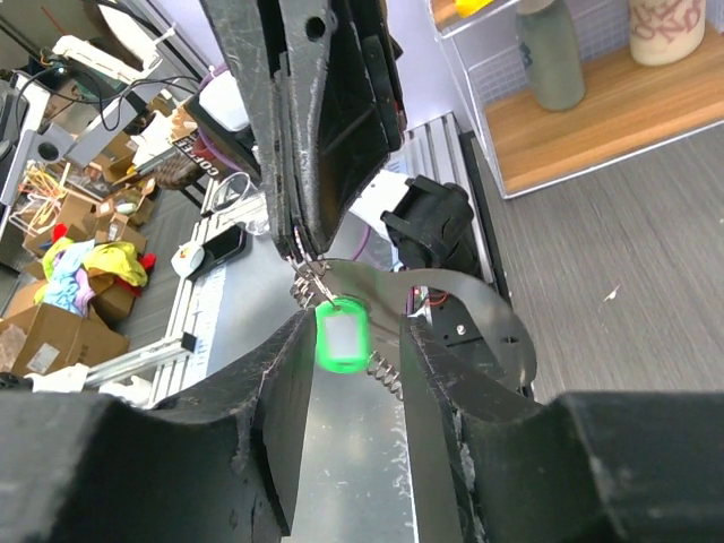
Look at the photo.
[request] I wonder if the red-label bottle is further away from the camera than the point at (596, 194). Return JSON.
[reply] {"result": null}
[request] At which pixel can you see the green plastic tag, and how far away, in inches? Return JSON.
[reply] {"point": [339, 335], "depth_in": 6.1}
